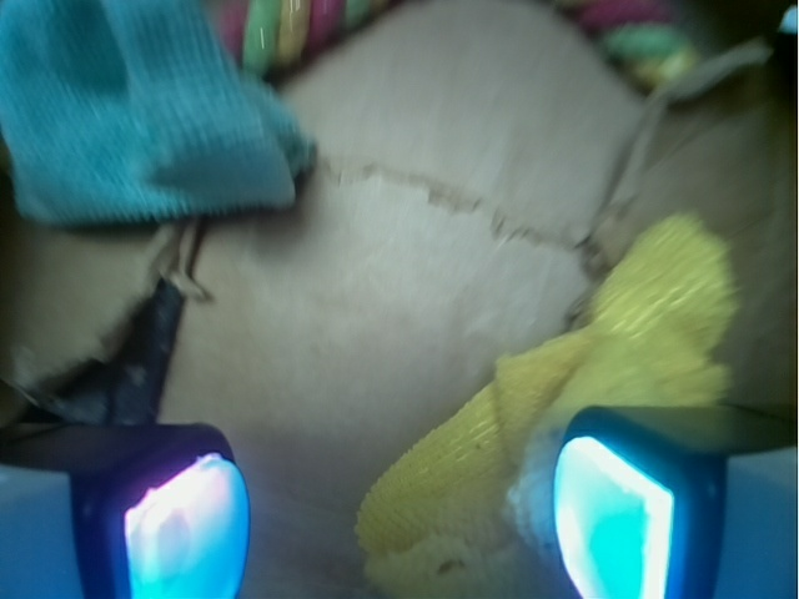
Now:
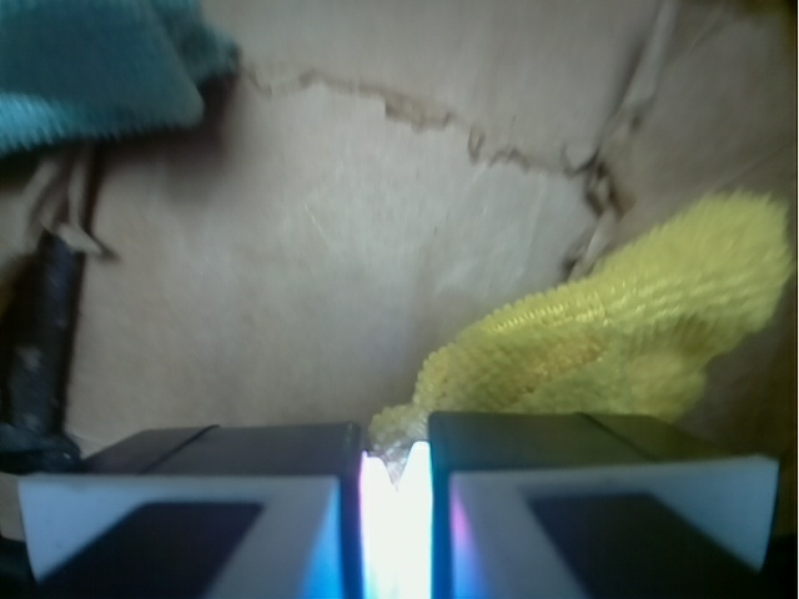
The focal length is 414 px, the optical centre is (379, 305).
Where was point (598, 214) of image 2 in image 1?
[592, 279]
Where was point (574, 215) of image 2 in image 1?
[574, 279]
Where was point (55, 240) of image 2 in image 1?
[166, 284]
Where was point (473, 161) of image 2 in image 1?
[496, 236]
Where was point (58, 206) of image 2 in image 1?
[171, 259]
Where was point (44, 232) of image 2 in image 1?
[160, 279]
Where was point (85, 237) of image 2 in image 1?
[190, 283]
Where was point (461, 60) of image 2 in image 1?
[488, 159]
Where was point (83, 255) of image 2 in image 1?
[184, 296]
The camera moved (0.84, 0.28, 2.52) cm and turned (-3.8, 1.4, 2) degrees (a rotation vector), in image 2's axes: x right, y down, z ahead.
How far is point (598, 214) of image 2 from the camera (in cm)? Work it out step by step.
In image 1: (592, 279)
Lens distortion: small
Corrected for the turn = (592, 279) rotated by (3.8, -1.4, -2) degrees = (579, 245)
Parallax in y = 245 − 214 = 31 px
Pixels from centre = 245 − 305 = -60 px
Depth = (focal length × move down − pixels from centre × move ahead) / parallax = (414 × 0.28 − (-60) × 2.52) / 31 = (115.92 − (-151.2)) / 31 = 267.12 / 31 = 8.6 cm
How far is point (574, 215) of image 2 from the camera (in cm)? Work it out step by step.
In image 1: (574, 279)
Lens distortion: small
Corrected for the turn = (574, 279) rotated by (3.8, -1.4, -2) degrees = (562, 245)
Parallax in y = 245 − 215 = 30 px
Pixels from centre = 245 − 305 = -60 px
Depth = (focal length × move down − pixels from centre × move ahead) / parallax = (414 × 0.28 − (-60) × 2.52) / 30 = (115.92 − (-151.2)) / 30 = 267.12 / 30 = 8.9 cm
